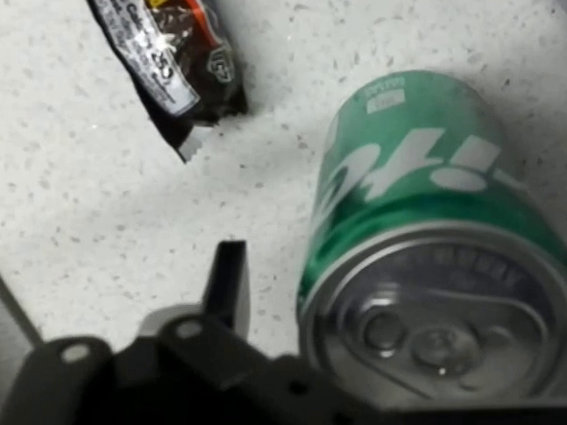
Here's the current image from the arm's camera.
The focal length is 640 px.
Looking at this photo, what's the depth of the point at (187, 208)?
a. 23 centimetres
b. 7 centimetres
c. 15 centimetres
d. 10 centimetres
a
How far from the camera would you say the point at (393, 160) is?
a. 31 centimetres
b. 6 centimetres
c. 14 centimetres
c
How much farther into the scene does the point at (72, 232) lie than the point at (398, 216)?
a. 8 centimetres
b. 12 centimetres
b
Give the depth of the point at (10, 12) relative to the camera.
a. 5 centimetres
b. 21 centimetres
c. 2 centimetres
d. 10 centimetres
b
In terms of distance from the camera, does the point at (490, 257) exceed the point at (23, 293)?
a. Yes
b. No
b
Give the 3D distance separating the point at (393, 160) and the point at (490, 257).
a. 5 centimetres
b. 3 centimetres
b
